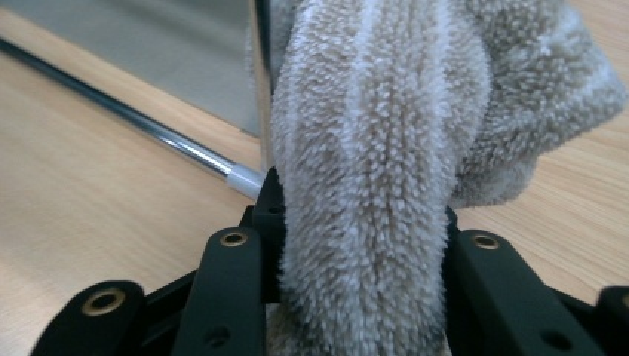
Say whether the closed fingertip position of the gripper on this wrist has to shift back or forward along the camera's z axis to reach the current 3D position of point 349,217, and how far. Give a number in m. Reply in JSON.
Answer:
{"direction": "back", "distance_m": 0.047}

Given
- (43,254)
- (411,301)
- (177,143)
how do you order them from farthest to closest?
(177,143) → (43,254) → (411,301)

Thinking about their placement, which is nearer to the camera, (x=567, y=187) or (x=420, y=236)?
(x=420, y=236)

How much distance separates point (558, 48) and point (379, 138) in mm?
43

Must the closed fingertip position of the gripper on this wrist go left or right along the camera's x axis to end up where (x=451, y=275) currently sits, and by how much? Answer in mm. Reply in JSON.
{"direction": "right", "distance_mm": 22}

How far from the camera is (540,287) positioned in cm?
5.9

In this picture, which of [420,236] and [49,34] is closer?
[420,236]

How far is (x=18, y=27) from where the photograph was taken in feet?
0.65

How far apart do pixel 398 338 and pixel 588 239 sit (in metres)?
0.14

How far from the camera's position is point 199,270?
0.06 m

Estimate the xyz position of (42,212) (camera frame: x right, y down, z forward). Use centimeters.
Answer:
(-11.4, 1.5, 13.4)

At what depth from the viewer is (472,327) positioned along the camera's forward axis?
0.203 feet

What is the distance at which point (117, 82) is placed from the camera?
0.586 feet

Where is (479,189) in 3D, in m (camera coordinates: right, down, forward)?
(0.046, 0.003, 0.088)

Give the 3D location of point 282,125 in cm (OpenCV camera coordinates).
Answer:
(-0.7, -1.2, 7.2)

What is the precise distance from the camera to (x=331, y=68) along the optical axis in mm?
68

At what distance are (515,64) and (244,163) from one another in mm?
116

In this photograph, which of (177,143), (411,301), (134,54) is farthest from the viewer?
(134,54)

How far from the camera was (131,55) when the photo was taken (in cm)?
19.1

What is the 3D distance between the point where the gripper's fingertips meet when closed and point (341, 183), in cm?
4.6

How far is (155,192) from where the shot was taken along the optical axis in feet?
0.47

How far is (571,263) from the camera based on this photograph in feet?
0.46

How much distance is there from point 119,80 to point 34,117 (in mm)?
44

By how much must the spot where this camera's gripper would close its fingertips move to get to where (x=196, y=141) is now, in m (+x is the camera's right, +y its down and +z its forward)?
(-0.067, -0.024, 0.048)

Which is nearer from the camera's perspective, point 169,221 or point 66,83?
point 169,221

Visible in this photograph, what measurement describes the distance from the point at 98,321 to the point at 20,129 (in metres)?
0.16

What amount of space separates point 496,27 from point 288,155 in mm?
54
